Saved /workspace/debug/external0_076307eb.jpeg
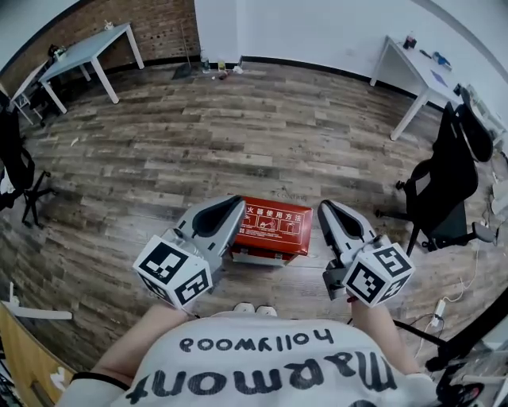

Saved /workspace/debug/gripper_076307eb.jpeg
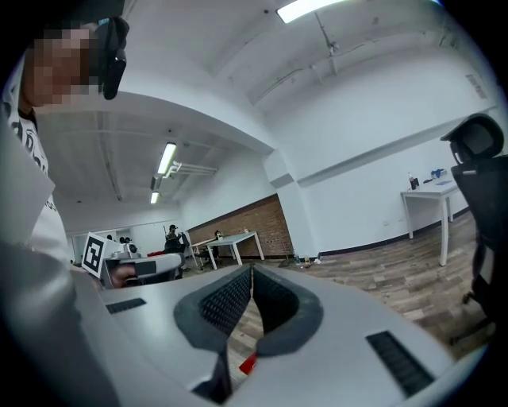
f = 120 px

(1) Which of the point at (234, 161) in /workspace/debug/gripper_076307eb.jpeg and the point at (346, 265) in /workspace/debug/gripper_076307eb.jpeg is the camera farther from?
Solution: point at (234, 161) in /workspace/debug/gripper_076307eb.jpeg
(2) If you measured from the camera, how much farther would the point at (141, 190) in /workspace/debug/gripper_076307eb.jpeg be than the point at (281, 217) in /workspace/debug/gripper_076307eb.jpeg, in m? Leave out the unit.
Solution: 1.4
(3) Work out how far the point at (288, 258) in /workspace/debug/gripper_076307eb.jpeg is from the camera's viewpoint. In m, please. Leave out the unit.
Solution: 2.4
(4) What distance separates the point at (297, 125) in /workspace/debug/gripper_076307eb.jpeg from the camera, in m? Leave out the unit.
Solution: 1.9
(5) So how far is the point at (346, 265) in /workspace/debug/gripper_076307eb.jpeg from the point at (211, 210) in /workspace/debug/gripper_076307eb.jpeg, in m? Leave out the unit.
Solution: 3.7
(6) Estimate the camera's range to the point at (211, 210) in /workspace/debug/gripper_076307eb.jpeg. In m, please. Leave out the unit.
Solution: 3.8
